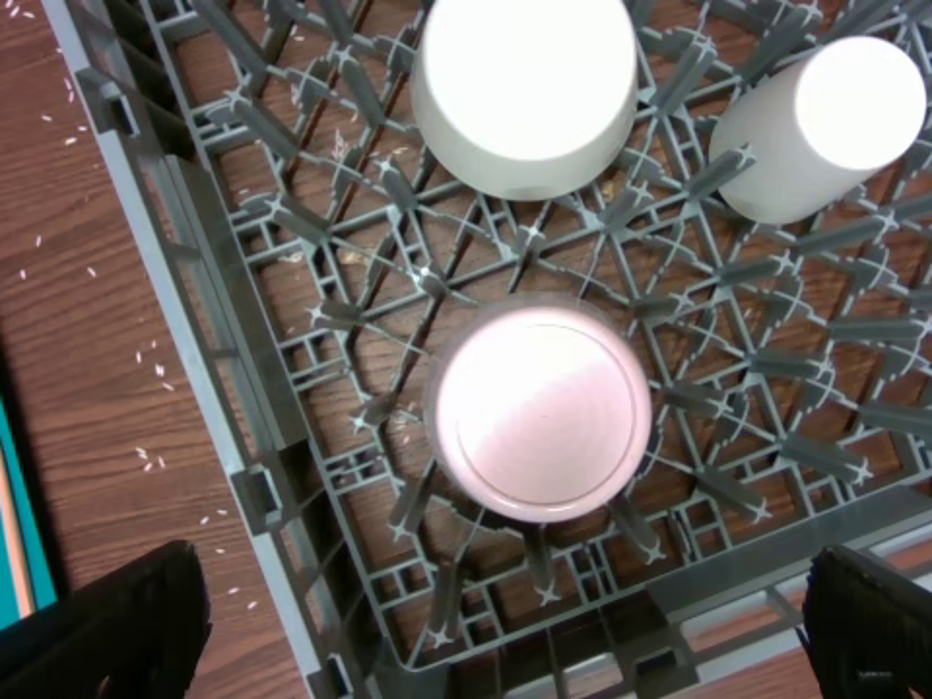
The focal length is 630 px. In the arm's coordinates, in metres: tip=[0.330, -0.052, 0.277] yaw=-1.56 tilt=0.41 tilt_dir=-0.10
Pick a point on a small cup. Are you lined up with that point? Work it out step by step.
Small cup: pixel (536, 404)
Where the gripper would land: (485, 415)
Gap right in the picture ≈ 0.023 m
Gap up in the picture ≈ 0.005 m
Picture right, in the arm's axes = (cos(yaw), sin(yaw)) = (cos(-1.56), sin(-1.56)) = (0.011, -1.000)
Picture up, in the arm's axes = (-sin(yaw), cos(yaw)) = (1.000, 0.011)
Move = gap right × picture right + gap up × picture up = 0.023 × (0.011, -1.000) + 0.005 × (1.000, 0.011) = (0.005, -0.023) m
New position = tip + move = (0.330, -0.052) + (0.005, -0.023) = (0.335, -0.075) m
Length of the move = √(0.005² + (-0.023)²) = 0.024 m
Lined up (within 0.02 m)? 0.024 ≥ 0.02, so no
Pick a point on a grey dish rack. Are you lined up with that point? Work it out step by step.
Grey dish rack: pixel (882, 350)
Where the gripper would land: (485, 415)
Gap right in the picture ≈ 0.238 m
Gap up in the picture ≈ 0.026 m
Picture right, in the arm's axes = (cos(yaw), sin(yaw)) = (cos(-1.56), sin(-1.56)) = (0.011, -1.000)
Picture up, in the arm's axes = (-sin(yaw), cos(yaw)) = (1.000, 0.011)
Move = gap right × picture right + gap up × picture up = 0.238 × (0.011, -1.000) + 0.026 × (1.000, 0.011) = (0.029, -0.238) m
New position = tip + move = (0.330, -0.052) + (0.029, -0.238) = (0.359, -0.290) m
Length of the move = √(0.029² + (-0.238)²) = 0.240 m
Lined up (within 0.02 m)? 0.240 ≥ 0.02, so no
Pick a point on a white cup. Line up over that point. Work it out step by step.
White cup: pixel (830, 119)
Where the gripper would land: (485, 415)
Gap right in the picture ≈ 0.143 m
Gap up in the picture ≈ 0.126 m
Picture right, in the arm's axes = (cos(yaw), sin(yaw)) = (cos(-1.56), sin(-1.56)) = (0.011, -1.000)
Picture up, in the arm's axes = (-sin(yaw), cos(yaw)) = (1.000, 0.011)
Move = gap right × picture right + gap up × picture up = 0.143 × (0.011, -1.000) + 0.126 × (1.000, 0.011) = (0.128, -0.142) m
New position = tip + move = (0.330, -0.052) + (0.128, -0.142) = (0.458, -0.194) m
Length of the move = √(0.128² + (-0.142)²) = 0.191 m
Lined up before the move (within 0.02 m)? 0.191 ≥ 0.02, so no
